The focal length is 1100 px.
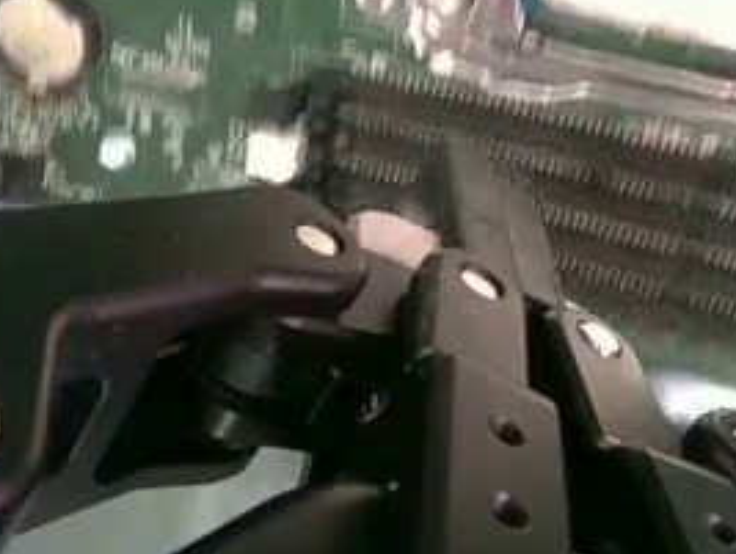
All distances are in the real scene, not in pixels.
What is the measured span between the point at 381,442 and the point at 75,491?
28 mm

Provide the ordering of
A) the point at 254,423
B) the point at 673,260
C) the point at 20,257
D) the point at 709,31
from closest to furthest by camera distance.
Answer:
the point at 20,257 → the point at 254,423 → the point at 709,31 → the point at 673,260

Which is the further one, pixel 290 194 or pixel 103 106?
pixel 103 106

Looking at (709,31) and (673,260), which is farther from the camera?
(673,260)

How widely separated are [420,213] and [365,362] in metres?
0.042

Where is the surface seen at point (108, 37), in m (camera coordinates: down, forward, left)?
(-0.048, 0.218, 0.052)

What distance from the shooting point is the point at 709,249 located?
7.90 inches

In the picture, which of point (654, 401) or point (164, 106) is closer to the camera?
point (654, 401)

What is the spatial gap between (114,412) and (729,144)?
13.0 cm

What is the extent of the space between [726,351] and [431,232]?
0.095m

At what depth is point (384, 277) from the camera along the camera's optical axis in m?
0.123

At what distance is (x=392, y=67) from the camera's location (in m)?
0.202

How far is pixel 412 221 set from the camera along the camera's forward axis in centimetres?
15.2

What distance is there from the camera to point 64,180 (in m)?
0.241

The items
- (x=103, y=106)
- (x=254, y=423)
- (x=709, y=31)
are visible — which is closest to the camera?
(x=254, y=423)

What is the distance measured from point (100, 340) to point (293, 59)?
0.414ft

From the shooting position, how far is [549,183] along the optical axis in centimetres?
20.3

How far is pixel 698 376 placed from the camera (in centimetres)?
21.6

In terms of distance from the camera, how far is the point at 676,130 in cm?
19.1

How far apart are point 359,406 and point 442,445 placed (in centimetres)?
2.7

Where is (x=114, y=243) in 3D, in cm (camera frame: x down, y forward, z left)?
(-0.3, 9.8, 2.3)

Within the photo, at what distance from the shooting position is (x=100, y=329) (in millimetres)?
90

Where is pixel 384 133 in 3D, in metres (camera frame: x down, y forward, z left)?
(-0.027, 0.208, -0.003)
